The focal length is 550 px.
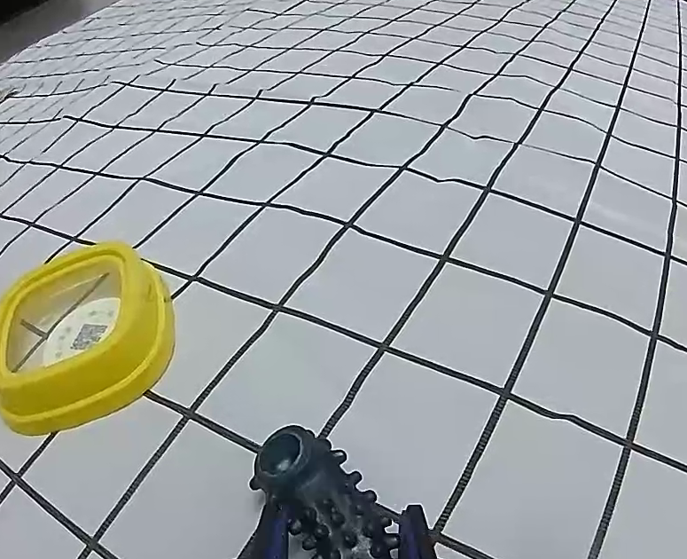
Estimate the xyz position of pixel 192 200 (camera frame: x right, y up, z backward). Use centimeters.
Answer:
(-6.7, 3.7, -23.8)

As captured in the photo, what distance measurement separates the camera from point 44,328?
0.577 ft

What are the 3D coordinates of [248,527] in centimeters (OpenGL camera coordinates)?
(-2.4, -6.1, -12.5)

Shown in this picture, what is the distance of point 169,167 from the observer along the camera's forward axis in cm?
26.5

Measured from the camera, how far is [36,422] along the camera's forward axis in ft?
0.49

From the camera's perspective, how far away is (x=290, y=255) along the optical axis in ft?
0.66

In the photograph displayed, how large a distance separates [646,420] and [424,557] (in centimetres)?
8.9

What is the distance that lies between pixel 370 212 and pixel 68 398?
13.0 cm

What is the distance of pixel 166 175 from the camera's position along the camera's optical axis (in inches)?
10.20

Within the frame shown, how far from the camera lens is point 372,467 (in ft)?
0.44

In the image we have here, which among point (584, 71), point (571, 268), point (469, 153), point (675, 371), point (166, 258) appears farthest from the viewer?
point (584, 71)

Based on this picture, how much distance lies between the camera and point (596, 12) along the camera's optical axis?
0.47m

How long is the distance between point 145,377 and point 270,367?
3.9 cm

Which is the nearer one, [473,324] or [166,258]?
[473,324]

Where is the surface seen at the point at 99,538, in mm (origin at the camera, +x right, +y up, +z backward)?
(-67, -66, -124)

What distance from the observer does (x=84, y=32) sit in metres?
0.60

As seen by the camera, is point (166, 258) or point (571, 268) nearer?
point (571, 268)

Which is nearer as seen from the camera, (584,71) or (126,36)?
(584,71)

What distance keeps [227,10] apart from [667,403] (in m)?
0.55

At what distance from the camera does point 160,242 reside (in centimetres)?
21.6

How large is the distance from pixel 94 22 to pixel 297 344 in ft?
2.26

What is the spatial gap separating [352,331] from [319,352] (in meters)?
0.01

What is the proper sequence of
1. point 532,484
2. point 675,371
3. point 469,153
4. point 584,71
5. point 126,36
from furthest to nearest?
point 126,36 → point 584,71 → point 469,153 → point 675,371 → point 532,484
